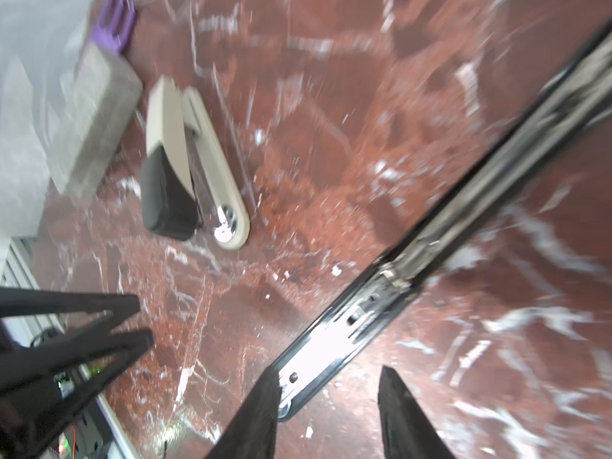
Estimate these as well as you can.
**Measured horizontally, which side edge of the photo is a shorter distance from the grey block at (107,90): left or right?**
Left.

**If someone crossed the stapler at (178,121) over to the gripper's opposite side, would it move left or right as seen by the camera?**
Right.

**To look directly at the grey block at (107,90), should a person sharing the camera's viewpoint turn left or right?**
Left.

**Sweeping right in the camera image, does the gripper travel toward or away from the stapler at (178,121)?**
Away from.

